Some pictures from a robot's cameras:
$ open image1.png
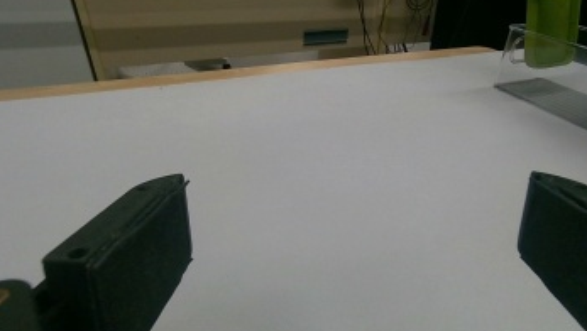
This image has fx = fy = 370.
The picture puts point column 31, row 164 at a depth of 28 cm.
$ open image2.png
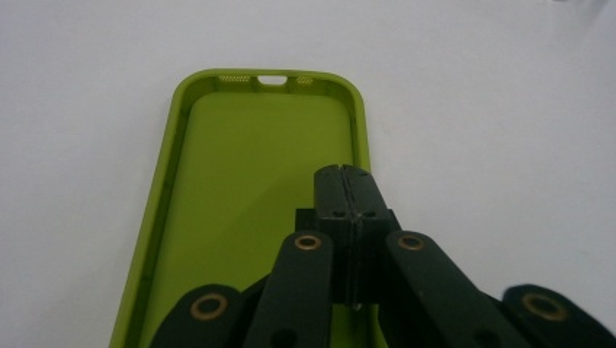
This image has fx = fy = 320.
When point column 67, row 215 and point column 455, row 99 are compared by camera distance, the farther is point column 455, row 99.
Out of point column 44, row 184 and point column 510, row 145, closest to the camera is point column 44, row 184.
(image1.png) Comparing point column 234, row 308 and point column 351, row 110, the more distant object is point column 351, row 110.
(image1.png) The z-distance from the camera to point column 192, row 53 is 142 cm.
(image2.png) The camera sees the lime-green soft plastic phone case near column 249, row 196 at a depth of 10 cm.
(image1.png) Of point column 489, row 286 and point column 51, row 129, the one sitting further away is point column 51, row 129.
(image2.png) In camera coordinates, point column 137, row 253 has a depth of 10 cm.
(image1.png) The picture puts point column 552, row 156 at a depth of 30 cm.
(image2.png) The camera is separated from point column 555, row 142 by 14 cm.
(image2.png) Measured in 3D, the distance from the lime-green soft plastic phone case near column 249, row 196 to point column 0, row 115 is 12 cm.
